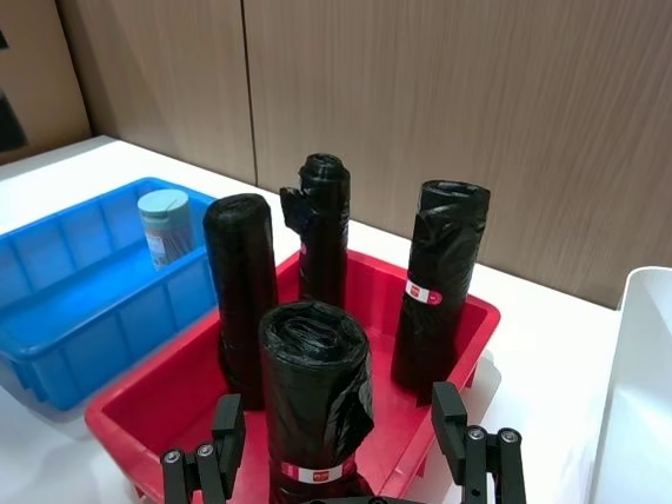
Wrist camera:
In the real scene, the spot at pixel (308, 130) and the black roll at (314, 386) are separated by 45.2 centimeters, point to point.
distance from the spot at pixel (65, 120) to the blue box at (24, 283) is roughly 47.0 centimeters
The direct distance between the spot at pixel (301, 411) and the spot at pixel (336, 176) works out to 19.5 centimeters.
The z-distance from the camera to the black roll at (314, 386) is 17.8 centimeters.
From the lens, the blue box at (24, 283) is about 44.1 centimeters away.
